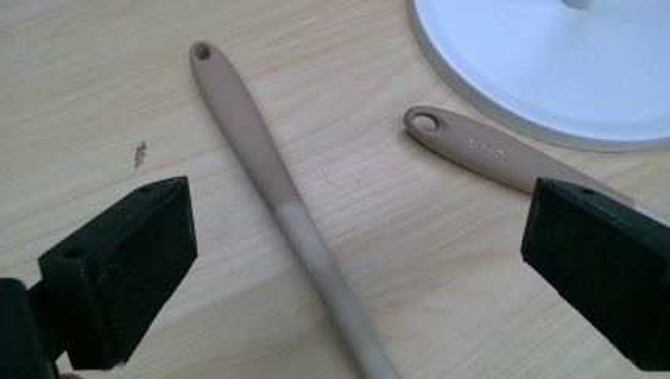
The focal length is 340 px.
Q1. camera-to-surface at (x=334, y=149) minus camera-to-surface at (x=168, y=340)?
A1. 3.5 centimeters.

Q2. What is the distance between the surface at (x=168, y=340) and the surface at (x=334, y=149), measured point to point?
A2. 12.3 centimeters.

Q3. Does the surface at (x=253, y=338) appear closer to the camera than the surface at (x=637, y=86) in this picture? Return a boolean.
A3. True

